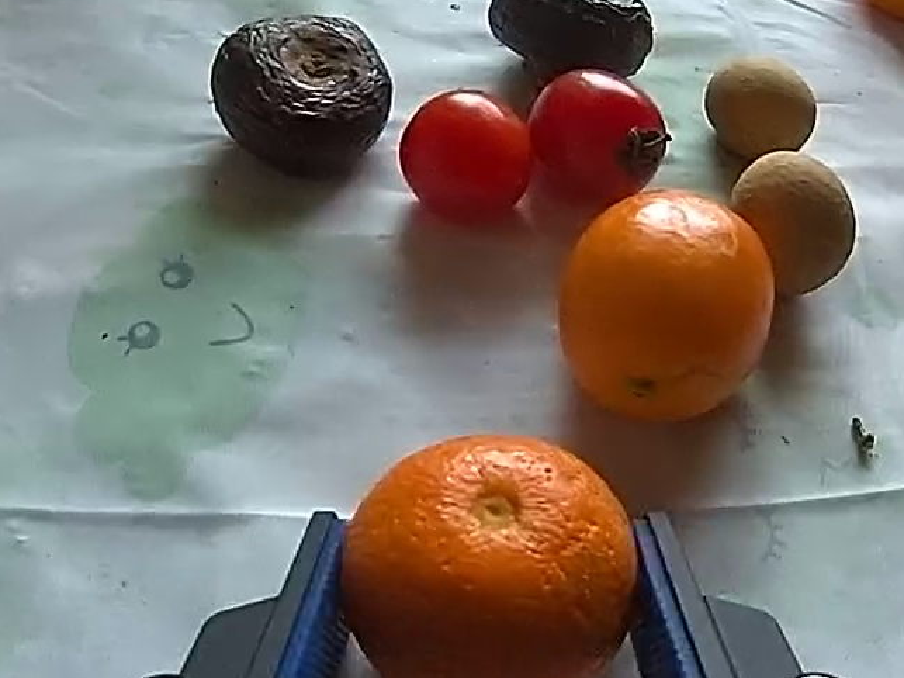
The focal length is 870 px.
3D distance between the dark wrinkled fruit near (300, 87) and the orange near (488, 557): 4.4 in
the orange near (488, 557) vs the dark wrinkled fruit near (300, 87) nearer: The orange
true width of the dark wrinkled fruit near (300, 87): 1.5 in
